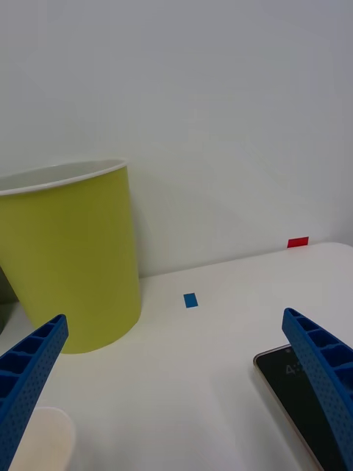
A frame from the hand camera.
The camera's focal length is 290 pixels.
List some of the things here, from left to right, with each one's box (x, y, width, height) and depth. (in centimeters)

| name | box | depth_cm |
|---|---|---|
| yellow-green bucket | [0, 160, 140, 193] | 31.5 |
| blue tape square | [184, 293, 14, 15] | 46.1 |
| black smartphone | [254, 345, 93, 126] | 27.3 |
| red tape piece | [287, 237, 22, 11] | 57.9 |

